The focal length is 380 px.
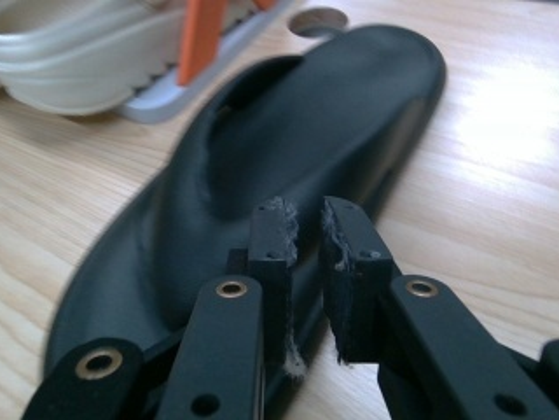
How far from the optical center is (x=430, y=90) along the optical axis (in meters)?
0.223

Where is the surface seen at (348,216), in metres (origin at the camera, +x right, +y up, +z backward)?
(0.017, -0.002, -0.092)

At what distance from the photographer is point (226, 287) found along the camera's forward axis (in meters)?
0.074

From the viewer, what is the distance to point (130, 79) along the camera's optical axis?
240 mm

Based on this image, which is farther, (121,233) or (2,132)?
(2,132)

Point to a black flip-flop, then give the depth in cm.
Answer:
(297, 123), 20.0 cm

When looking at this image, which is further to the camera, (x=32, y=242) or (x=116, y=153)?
(x=116, y=153)

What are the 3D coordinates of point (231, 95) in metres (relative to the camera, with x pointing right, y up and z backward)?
(-0.026, 0.062, -0.204)

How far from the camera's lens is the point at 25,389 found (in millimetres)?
158

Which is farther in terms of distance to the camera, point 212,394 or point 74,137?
point 74,137

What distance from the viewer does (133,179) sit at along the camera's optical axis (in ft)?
0.737

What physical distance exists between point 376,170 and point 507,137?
9.0cm

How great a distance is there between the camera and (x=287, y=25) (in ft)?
1.024

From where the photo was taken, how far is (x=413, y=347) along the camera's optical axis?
6.1 centimetres

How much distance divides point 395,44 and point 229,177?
15.1cm

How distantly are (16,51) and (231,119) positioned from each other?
4.85 inches

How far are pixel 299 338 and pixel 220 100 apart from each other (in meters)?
0.124

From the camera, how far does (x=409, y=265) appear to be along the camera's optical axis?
17.7 centimetres
